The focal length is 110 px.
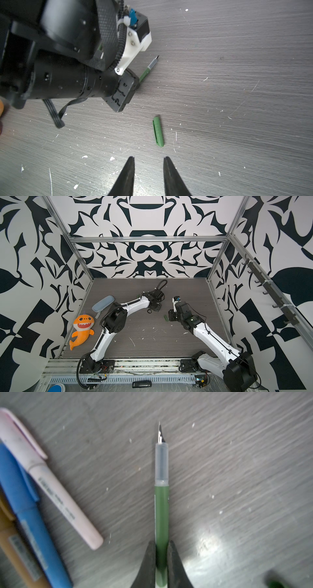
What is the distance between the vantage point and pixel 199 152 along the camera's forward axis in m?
0.211

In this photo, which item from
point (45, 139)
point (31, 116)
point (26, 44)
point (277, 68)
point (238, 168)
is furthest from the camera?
point (31, 116)

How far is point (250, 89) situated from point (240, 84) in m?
0.019

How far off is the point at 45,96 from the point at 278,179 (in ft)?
1.104

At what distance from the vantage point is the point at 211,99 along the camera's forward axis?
233mm

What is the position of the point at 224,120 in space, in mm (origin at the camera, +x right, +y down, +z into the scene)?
(146, 39, 215)

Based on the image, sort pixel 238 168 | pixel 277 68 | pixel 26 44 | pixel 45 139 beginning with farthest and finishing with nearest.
1. pixel 45 139
2. pixel 277 68
3. pixel 238 168
4. pixel 26 44

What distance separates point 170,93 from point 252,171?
192mm

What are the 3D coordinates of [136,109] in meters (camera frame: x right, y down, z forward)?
(-0.036, 0.025, 0.271)

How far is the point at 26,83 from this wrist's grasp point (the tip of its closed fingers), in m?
0.127

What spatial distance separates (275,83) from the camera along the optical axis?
0.210 metres

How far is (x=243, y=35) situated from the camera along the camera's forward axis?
0.832 feet

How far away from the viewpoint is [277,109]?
0.198m

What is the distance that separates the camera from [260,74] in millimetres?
221

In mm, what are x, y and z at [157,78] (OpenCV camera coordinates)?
(17, -47, 280)

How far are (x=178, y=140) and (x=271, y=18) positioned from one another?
1.087 ft

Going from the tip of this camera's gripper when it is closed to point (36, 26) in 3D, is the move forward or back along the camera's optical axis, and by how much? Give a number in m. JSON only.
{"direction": "back", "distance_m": 0.018}

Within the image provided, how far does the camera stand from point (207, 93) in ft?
0.782

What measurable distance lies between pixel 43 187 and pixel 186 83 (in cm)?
43.6

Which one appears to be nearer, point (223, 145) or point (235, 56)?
point (223, 145)

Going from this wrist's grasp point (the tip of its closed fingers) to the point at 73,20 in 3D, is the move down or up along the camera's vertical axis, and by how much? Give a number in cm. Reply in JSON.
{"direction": "up", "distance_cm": 10.4}

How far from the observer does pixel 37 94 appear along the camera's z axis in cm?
10.2

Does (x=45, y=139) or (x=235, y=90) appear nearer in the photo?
(x=235, y=90)

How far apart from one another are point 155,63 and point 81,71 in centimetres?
20.0

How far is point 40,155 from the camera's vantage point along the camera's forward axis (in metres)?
0.312

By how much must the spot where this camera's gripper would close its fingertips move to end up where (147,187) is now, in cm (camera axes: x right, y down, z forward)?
(-0.6, 11.4, 12.3)
